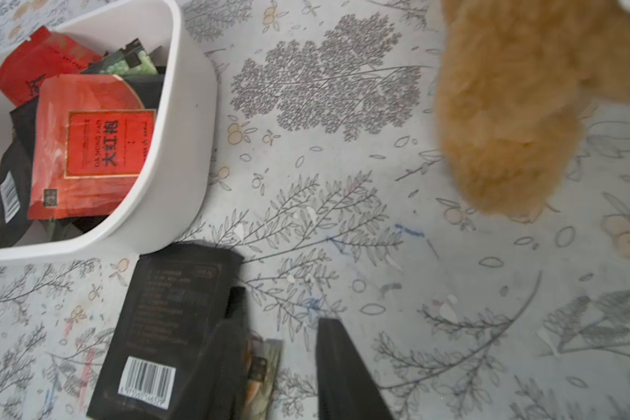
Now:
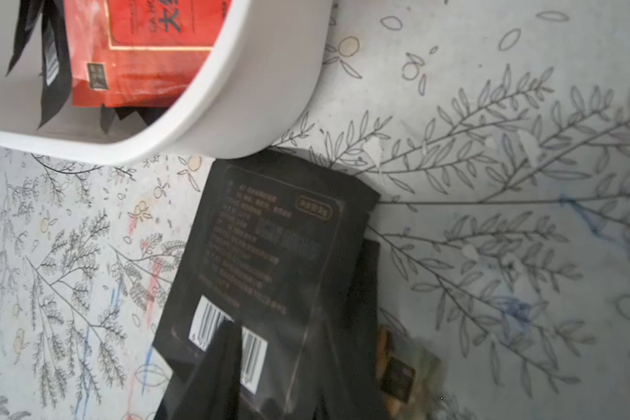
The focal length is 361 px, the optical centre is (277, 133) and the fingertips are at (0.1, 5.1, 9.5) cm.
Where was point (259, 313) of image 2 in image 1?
[169, 350]
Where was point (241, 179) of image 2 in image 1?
[158, 266]
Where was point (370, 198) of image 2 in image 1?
[238, 260]
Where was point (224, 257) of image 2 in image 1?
[145, 323]
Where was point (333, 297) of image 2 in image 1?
[216, 321]
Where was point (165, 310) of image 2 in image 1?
[97, 386]
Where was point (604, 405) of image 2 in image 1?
[353, 341]
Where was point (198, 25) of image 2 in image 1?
[128, 161]
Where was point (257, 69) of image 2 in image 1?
[163, 185]
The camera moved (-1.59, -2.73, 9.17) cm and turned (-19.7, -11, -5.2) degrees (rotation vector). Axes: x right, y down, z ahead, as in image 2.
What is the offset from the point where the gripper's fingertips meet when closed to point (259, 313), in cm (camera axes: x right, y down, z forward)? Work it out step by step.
Match in image 1: (169, 350)
Lens distortion: small
With the camera's turn undone = (169, 350) rotated by (19.7, 11, 5.2) degrees = (239, 195)
Disparity in y = 195 - 313 = -118 px
Pixels from centre = 195 - 133 = 62 px
Depth = (focal length × move down - pixels from centre × move ahead) / disparity = (361 × (-2.73) - 62 × 9.17) / (-118) = (-985.53 - 568.54) / (-118) = -1554.07 / (-118) = 13.2 cm
Right of the camera ≈ -0.7 cm
Down from the camera ≈ 6.1 cm
Offset = (right, down, depth) - fingertips = (-0.7, 6.1, 13.2) - (0.1, 5.1, 9.5) = (-0.8, 1.0, 3.7) cm
Between the fingers? no
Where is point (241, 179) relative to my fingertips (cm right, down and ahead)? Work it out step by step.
Match in image 1: (158, 266)
Lens distortion: small, but non-square pixels can throw off triangulation
Depth ≈ 14.9 cm
Right of the camera = (x - centre x) × depth / focal length = (241 - 277) × 14.9 / 361 = -1.5 cm
Down from the camera = (y - centre y) × depth / focal length = (179 - 133) × 14.9 / 361 = 1.9 cm
Offset = (right, down, depth) - fingertips = (-1.5, 1.9, 14.9) - (0.1, 5.1, 9.5) = (-1.6, -3.2, 5.4) cm
Between the fingers? no
